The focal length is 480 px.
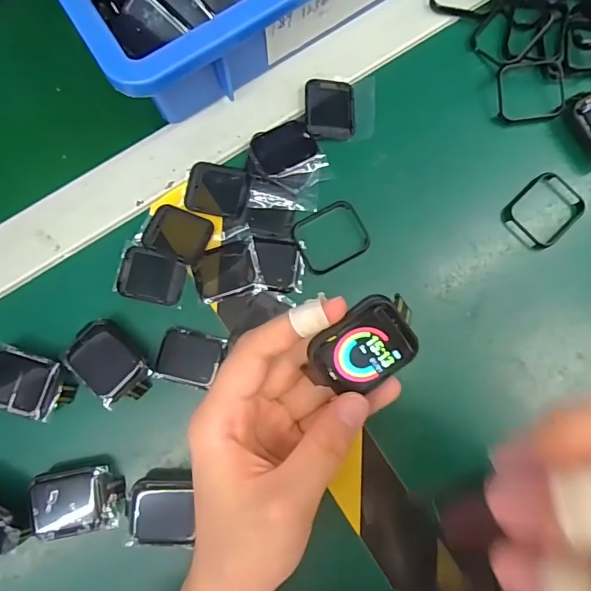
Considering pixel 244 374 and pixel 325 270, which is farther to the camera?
pixel 325 270

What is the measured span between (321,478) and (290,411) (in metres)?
0.040

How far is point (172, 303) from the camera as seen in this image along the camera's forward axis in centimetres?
29.9

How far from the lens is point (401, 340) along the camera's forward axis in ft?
0.678

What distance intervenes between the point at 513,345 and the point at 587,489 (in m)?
0.849

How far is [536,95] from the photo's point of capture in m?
0.325

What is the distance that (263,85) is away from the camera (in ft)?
1.032

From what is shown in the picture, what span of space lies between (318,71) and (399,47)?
0.058 meters

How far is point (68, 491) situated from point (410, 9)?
1.224 ft

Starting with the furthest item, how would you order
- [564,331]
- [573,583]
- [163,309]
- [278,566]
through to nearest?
1. [564,331]
2. [163,309]
3. [278,566]
4. [573,583]

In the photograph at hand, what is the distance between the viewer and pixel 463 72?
1.072ft

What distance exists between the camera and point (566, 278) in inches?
31.60

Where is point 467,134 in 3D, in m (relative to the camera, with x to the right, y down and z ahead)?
(0.117, -0.109, 0.325)

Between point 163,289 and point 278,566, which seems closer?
point 278,566

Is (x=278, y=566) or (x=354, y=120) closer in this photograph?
(x=278, y=566)

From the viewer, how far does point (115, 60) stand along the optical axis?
0.241m

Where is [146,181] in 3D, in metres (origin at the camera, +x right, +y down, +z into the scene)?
(-0.096, -0.073, 0.309)

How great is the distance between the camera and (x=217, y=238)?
305 mm

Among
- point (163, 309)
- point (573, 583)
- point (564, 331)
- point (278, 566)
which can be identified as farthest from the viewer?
point (564, 331)

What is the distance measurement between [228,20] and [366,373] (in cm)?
19.2

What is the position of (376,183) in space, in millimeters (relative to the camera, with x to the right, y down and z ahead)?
(53, -73, 313)

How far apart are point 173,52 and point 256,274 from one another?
0.129m

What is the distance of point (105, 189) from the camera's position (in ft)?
1.016
